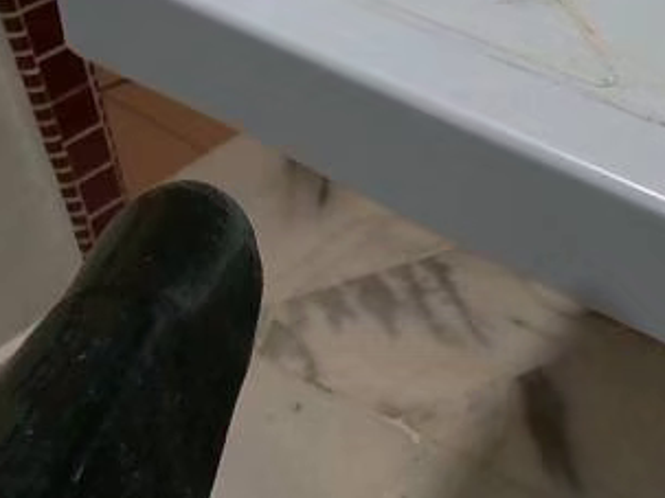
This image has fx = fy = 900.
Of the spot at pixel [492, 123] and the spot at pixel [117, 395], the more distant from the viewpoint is the spot at pixel [492, 123].
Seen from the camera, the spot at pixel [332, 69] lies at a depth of 246 millimeters.
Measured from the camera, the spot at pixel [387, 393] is 1042 millimeters away.
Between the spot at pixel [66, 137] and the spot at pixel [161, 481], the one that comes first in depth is the spot at pixel [161, 481].
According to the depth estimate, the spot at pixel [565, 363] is 1051 millimeters from the camera.
